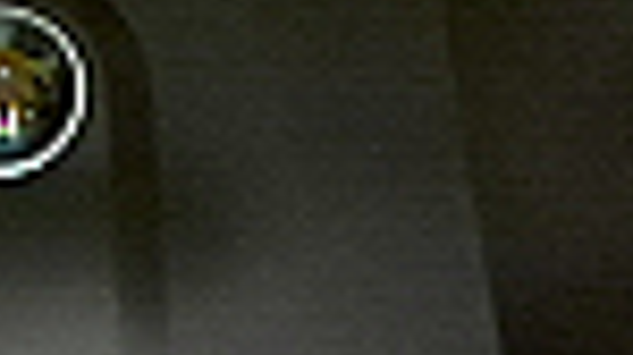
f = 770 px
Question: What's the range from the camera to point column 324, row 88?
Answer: 276 mm.

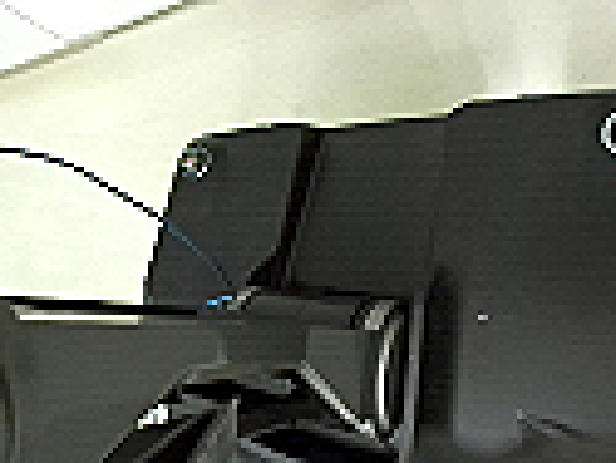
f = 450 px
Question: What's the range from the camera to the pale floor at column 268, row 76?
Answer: 997 mm.

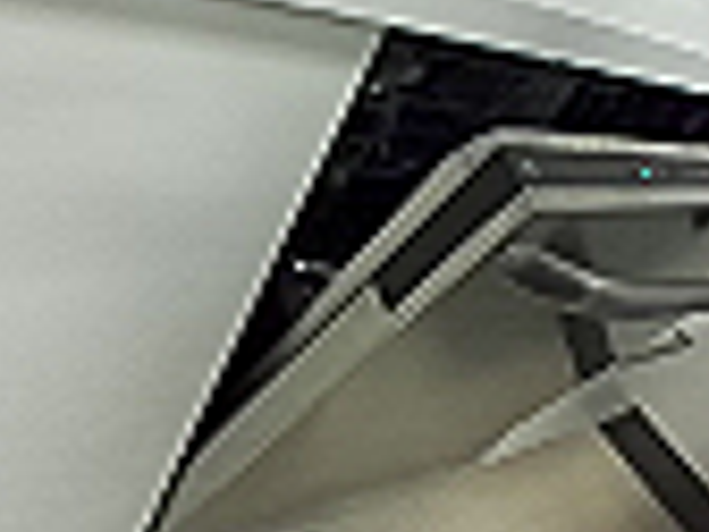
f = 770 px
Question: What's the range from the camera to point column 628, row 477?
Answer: 1630 mm.

